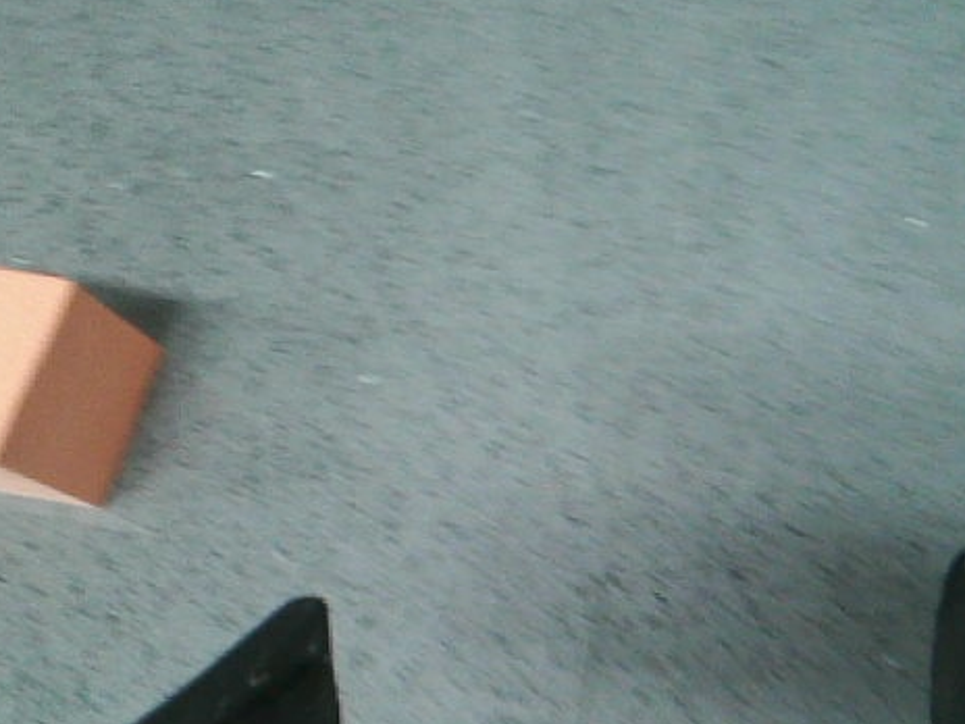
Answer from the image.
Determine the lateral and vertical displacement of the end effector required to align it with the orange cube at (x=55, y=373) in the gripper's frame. Move the gripper 17.1 cm left and 3.6 cm down.
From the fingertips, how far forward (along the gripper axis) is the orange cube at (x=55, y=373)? 19.0 cm or so.
